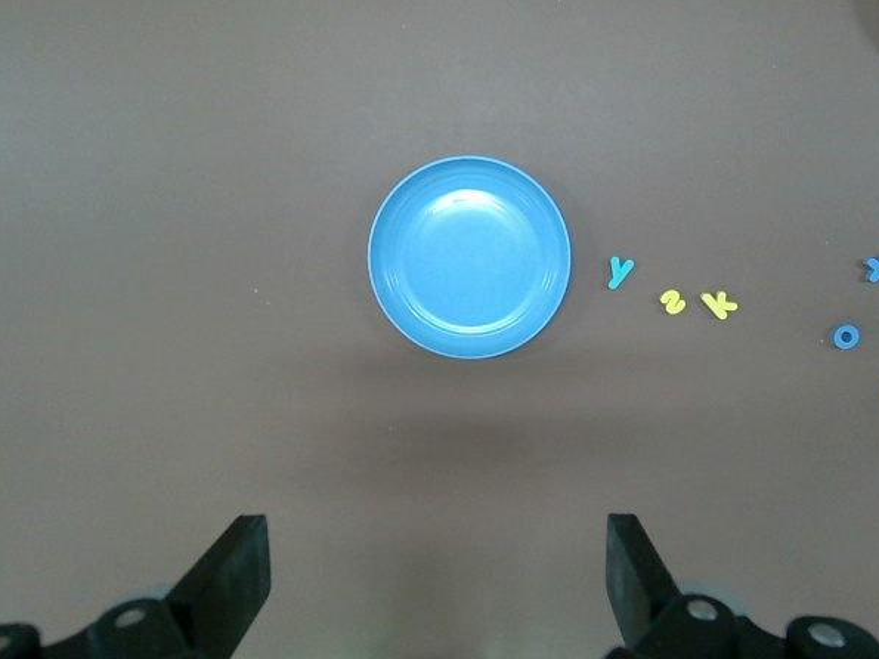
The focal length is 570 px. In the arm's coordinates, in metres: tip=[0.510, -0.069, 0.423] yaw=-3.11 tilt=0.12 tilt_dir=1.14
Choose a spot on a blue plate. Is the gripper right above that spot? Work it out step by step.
Blue plate: at (469, 241)
Going straight down, the gripper lands at: (487, 292)
Gap right in the image ≈ -0.018 m
Gap up in the image ≈ 0.051 m
Image right, in the arm's axes = (cos(yaw), sin(yaw)) = (cos(-3.11), sin(-3.11)) = (-1.000, -0.032)
Image up, in the arm's axes = (-sin(yaw), cos(yaw)) = (0.032, -1.000)
Move = gap right × image right + gap up × image up = -0.018 × (-1.000, -0.032) + 0.051 × (0.032, -1.000) = (0.020, -0.050) m
New position = tip + move = (0.510, -0.069) + (0.020, -0.050) = (0.530, -0.119) m
Distance to move = √(0.020² + (-0.050)²) = 0.054 m
Lined up (within 0.02 m)? 0.054 ≥ 0.02, so no
